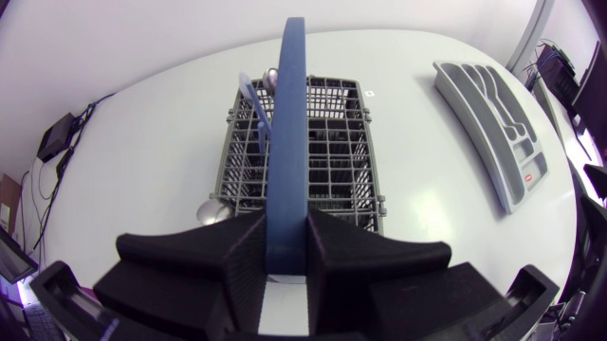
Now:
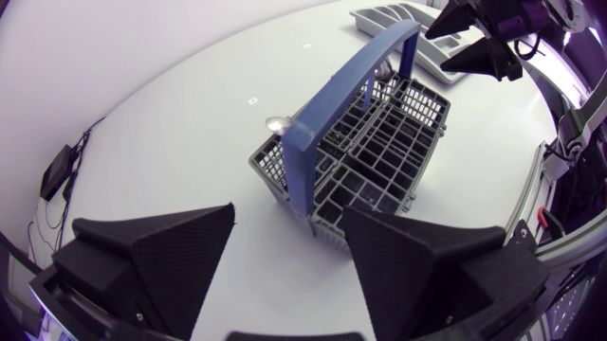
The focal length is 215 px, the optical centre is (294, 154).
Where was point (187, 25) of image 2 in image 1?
[225, 11]
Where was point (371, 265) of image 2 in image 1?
on the gripper
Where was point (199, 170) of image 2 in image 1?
hidden
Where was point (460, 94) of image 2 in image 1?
[511, 224]
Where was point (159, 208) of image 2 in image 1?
hidden
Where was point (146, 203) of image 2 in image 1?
hidden
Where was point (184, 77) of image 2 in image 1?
[205, 81]
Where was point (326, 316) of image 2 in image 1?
out of view
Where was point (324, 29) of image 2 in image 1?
[396, 72]
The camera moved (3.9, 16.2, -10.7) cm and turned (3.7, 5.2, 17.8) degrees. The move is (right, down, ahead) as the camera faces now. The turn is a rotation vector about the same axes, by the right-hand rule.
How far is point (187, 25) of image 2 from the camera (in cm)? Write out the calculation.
Same point in image 1: (225, 11)
Lens distortion: too large to triangulate
Estimated depth ≈ 53.0 cm
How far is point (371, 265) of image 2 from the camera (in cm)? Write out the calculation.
Same point in image 1: it moves with the camera, so can't triangulate
Estimated depth ≈ 7.0 cm
